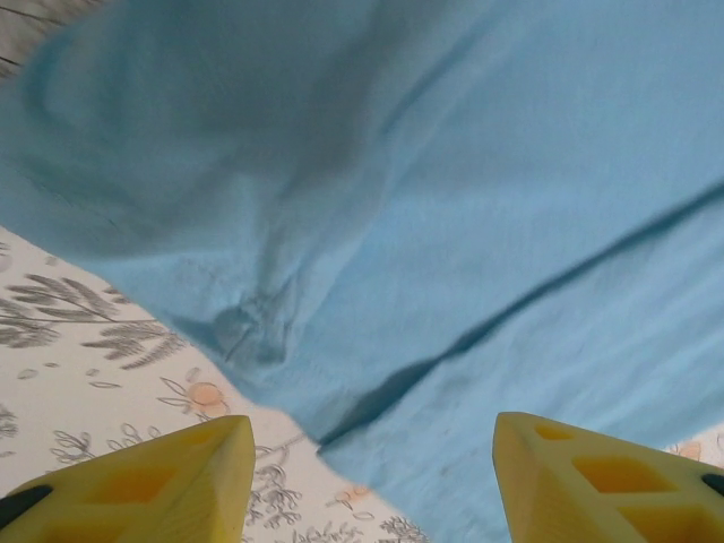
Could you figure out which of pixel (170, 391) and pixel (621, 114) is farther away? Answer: Pixel (170, 391)
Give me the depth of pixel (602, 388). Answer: 176 mm
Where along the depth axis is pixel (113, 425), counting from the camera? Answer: 158 mm
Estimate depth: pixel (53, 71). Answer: 108 mm
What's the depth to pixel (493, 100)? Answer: 123 mm
